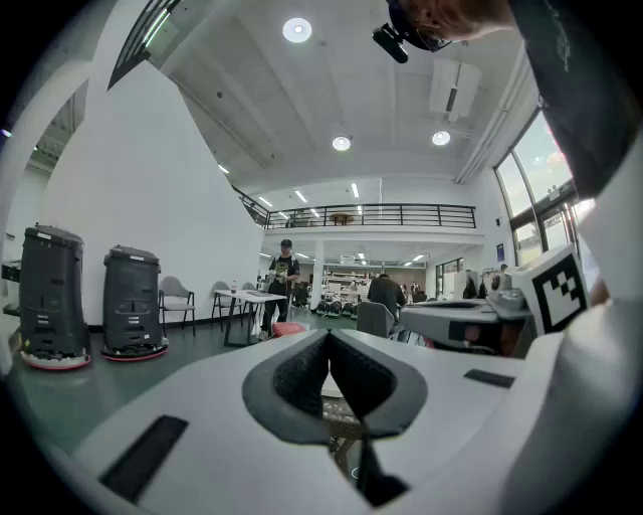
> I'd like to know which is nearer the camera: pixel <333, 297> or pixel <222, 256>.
Pixel <222, 256>.
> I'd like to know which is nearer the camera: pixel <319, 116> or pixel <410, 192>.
Pixel <319, 116>.
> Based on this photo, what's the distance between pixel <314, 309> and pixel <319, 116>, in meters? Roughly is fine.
6.0 metres.
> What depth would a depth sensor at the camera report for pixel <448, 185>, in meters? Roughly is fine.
4.2 metres.
